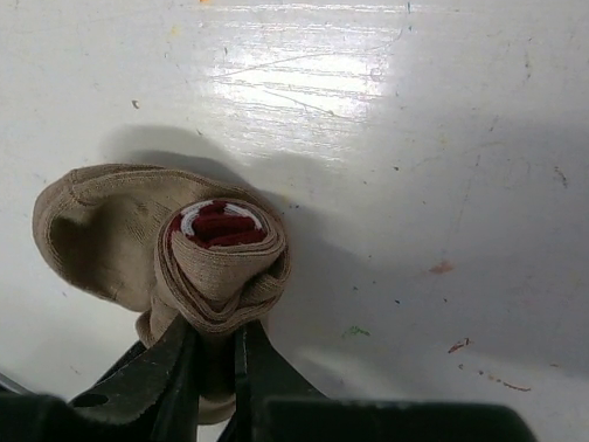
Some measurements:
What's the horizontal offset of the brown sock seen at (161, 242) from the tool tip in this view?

Left by 1.5 cm

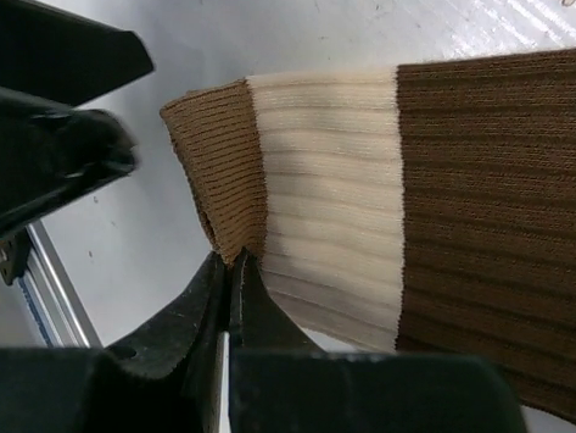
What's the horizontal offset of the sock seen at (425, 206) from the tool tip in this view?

Right by 4.7 cm

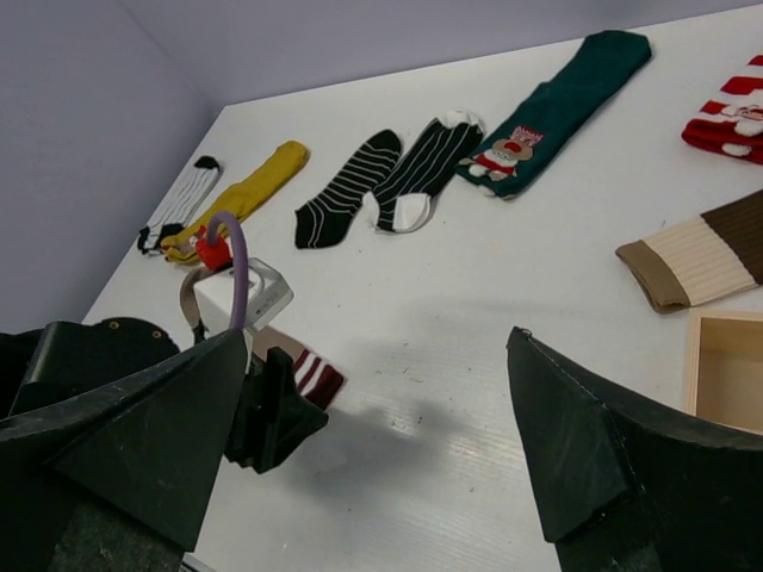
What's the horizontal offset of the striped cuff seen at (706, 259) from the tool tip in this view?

Right by 25.9 cm

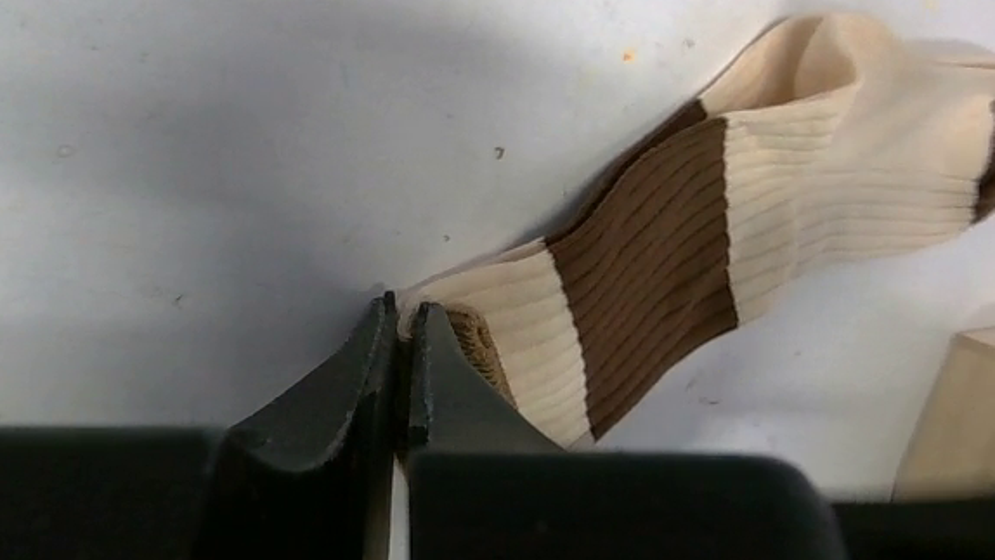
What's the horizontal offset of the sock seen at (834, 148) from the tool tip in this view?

Right by 12.8 cm

